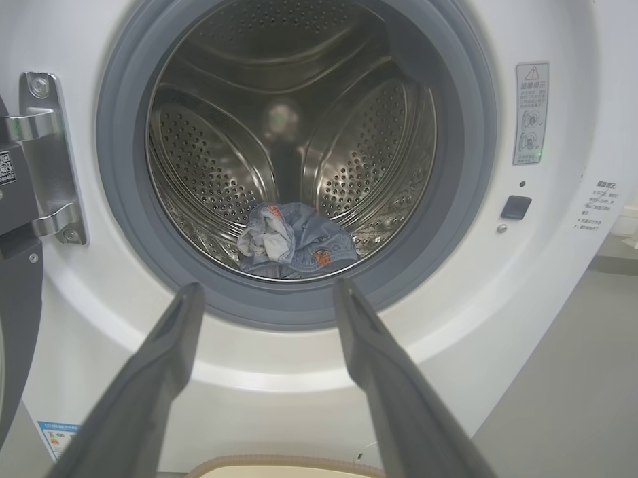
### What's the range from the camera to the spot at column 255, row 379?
0.371 metres

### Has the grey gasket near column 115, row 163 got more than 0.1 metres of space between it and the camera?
yes

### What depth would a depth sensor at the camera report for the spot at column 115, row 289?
0.300 metres

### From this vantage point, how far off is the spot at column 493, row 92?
0.274 metres

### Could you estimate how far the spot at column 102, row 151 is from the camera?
0.244 metres

